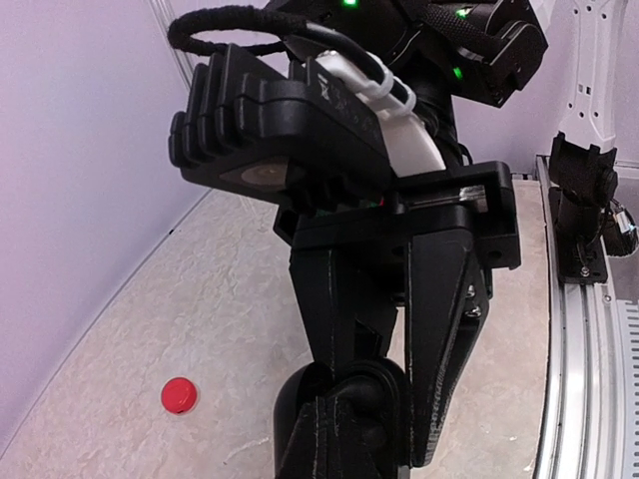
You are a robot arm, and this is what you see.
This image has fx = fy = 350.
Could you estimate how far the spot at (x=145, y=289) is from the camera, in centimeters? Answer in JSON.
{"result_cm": 59.2}
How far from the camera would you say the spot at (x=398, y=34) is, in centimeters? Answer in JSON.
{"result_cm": 14.9}
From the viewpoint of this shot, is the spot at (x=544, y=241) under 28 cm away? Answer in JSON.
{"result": false}
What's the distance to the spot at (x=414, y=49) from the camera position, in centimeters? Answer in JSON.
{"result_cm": 15.4}
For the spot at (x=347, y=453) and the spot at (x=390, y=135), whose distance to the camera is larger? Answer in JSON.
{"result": "spot at (x=390, y=135)"}
